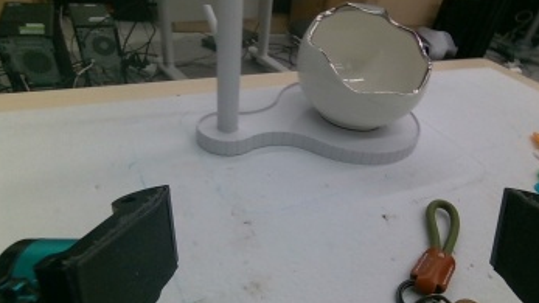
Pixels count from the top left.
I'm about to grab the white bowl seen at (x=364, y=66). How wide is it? My estimate is 12.6 cm.
